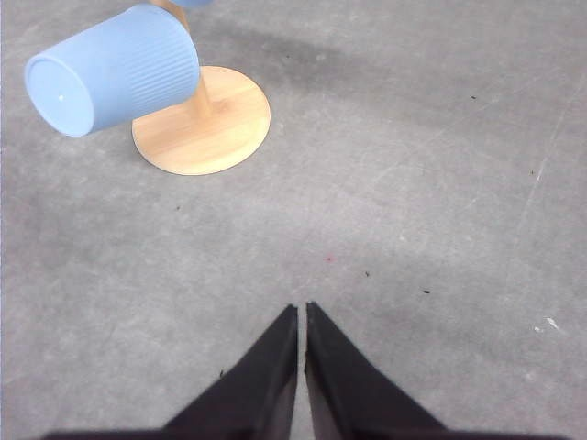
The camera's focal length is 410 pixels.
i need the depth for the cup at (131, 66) 291 mm
